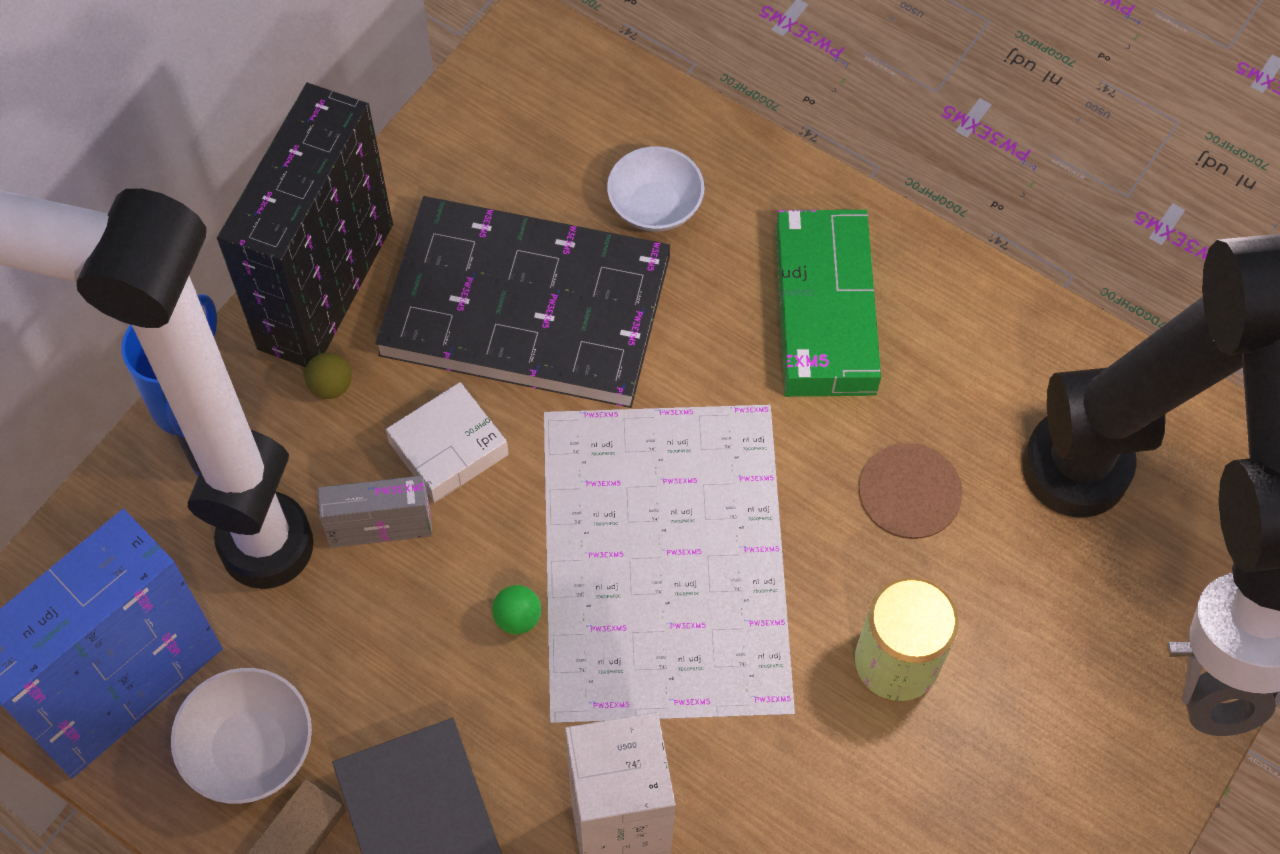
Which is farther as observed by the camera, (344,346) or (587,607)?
(344,346)

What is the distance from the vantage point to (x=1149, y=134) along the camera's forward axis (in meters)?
3.002

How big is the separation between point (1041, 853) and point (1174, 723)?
0.551 feet

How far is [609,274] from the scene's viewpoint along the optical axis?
5.932 ft

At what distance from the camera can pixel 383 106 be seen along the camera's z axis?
2228 millimetres

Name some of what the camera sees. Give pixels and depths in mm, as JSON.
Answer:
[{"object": "bowl", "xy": [241, 735], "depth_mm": 1631}]

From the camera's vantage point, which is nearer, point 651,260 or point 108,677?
point 108,677

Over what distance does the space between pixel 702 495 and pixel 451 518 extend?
22.7cm

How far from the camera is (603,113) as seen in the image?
1918 mm

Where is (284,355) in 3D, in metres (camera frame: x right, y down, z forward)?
(-0.331, -0.066, 1.783)

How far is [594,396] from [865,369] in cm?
25.0

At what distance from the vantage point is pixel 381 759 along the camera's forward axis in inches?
62.61

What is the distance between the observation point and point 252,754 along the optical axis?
1.624 meters

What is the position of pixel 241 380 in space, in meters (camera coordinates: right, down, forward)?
(-0.371, -0.043, 1.784)

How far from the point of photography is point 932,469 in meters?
1.746

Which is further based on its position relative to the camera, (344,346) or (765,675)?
(344,346)

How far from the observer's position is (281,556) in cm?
167.0

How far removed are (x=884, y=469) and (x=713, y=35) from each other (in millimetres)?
1494
